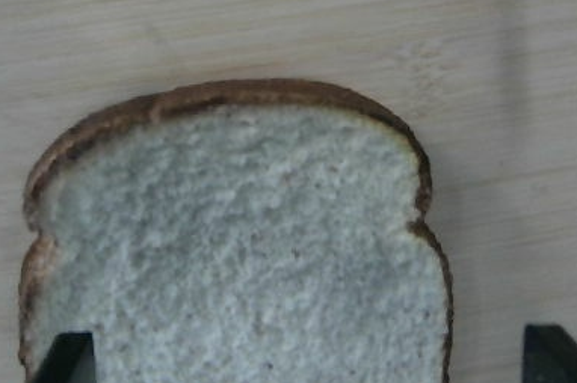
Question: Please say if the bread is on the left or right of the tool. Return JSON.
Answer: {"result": "left"}

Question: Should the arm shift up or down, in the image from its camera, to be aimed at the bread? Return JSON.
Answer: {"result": "up"}

